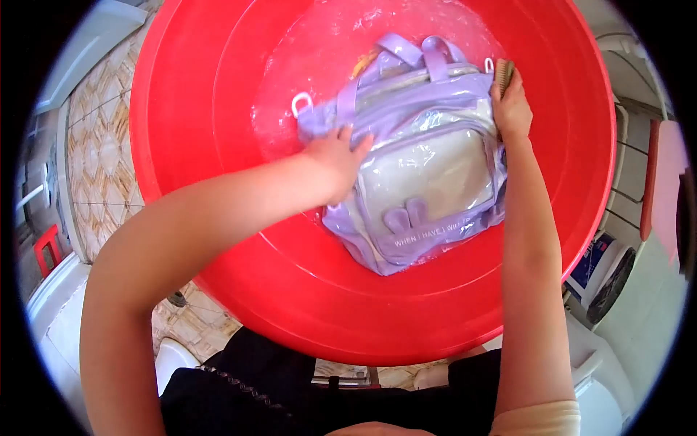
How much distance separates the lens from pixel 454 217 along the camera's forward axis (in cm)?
37.8

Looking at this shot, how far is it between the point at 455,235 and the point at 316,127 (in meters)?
0.31

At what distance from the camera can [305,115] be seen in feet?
1.02

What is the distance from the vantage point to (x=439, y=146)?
34.0 centimetres

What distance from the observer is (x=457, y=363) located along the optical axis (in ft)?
1.03

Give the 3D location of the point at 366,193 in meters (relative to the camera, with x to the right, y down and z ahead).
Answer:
(0.019, -0.052, 0.366)

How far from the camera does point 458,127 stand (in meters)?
0.32

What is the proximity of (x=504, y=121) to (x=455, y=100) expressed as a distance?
0.10m

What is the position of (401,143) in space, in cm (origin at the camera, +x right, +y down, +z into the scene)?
(7.4, -12.8, 33.2)

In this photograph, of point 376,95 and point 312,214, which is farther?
point 312,214

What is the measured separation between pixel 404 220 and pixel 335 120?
0.694ft

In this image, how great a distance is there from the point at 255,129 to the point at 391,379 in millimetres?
873

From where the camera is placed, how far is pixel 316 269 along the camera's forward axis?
1.104ft

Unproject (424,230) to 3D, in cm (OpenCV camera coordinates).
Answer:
(12.6, 1.1, 39.3)

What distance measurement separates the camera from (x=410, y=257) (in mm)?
396

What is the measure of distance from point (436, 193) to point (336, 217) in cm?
19.2

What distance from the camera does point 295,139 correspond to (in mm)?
326

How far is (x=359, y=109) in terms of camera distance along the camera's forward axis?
12.72 inches

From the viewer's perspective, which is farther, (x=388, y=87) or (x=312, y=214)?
(x=312, y=214)

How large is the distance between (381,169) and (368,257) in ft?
0.48

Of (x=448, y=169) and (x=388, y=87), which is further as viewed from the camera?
(x=448, y=169)
